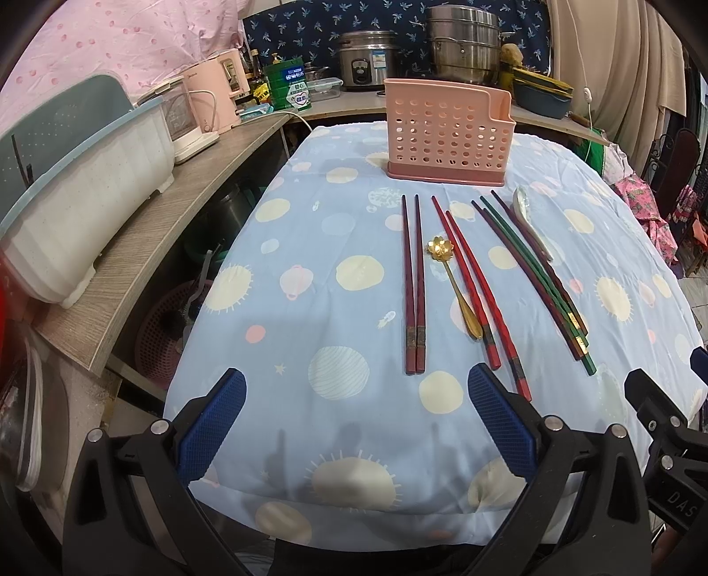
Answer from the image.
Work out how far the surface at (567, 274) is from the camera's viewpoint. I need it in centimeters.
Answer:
23.7
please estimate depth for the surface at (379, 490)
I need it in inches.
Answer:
5.7
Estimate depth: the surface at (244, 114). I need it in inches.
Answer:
27.5
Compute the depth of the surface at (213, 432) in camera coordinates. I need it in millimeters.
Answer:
78
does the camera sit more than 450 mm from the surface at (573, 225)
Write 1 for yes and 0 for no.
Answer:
0
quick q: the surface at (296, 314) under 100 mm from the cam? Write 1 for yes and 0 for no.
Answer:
0
